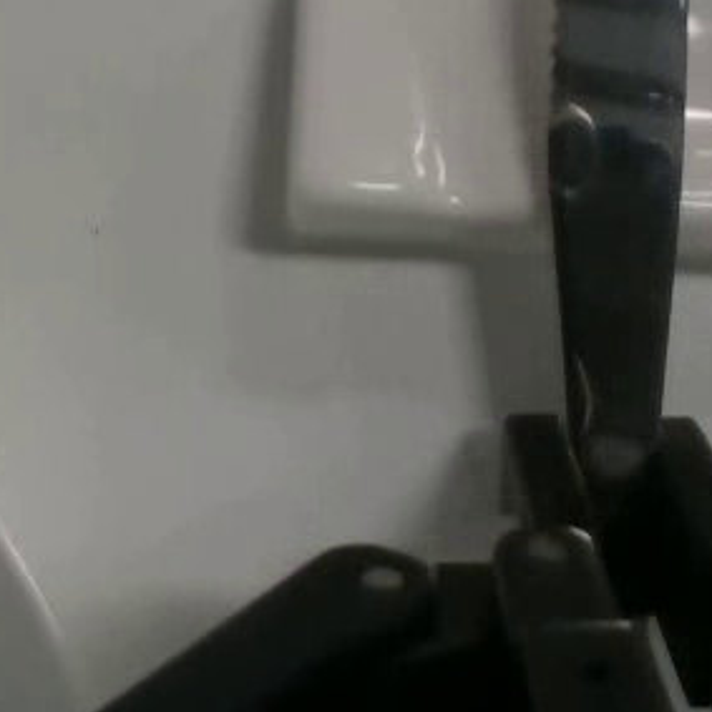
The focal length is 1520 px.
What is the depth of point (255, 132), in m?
0.214
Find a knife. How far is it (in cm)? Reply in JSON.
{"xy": [605, 242], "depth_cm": 17.5}
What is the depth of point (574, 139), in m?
0.177
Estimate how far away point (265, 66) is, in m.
0.216
